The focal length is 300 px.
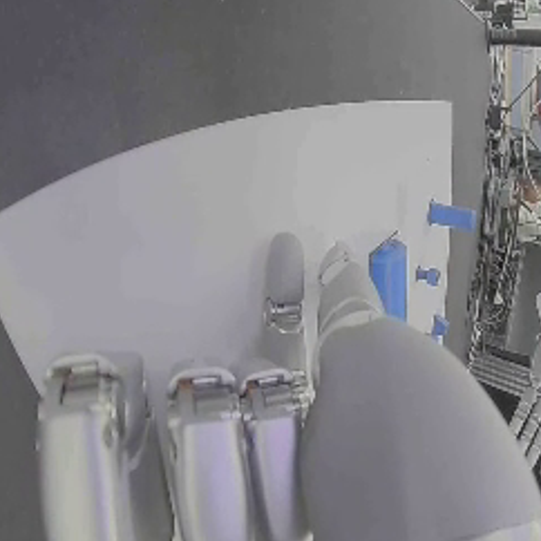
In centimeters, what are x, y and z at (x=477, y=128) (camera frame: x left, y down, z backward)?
(-33.4, -20.7, -41.3)

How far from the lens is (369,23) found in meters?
0.170

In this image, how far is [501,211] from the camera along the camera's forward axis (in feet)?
1.849

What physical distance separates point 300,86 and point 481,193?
542 mm

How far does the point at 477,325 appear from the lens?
660 millimetres

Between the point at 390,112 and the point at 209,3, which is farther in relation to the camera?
the point at 390,112

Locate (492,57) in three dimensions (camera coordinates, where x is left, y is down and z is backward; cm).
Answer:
(-42.7, -37.8, -45.9)

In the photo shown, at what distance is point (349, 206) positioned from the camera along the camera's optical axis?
0.555ft

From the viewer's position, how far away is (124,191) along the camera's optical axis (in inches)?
3.57

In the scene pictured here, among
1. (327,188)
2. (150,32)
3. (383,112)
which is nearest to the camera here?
(150,32)

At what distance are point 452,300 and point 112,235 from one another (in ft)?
1.524

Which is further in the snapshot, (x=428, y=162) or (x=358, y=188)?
(x=428, y=162)

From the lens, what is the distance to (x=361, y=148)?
6.75 inches

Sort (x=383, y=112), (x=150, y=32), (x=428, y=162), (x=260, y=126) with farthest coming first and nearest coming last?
(x=428, y=162), (x=383, y=112), (x=260, y=126), (x=150, y=32)

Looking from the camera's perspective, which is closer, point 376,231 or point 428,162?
point 376,231

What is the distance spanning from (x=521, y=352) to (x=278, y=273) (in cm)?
74.4

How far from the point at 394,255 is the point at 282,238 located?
72mm

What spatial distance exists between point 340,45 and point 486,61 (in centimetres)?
51.2

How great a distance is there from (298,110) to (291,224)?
0.044m

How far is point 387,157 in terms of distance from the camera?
0.641 feet

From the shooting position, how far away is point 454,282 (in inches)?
16.23

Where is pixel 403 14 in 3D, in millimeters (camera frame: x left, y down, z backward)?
(-95, -170, -199)

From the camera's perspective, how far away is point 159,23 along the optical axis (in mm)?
91
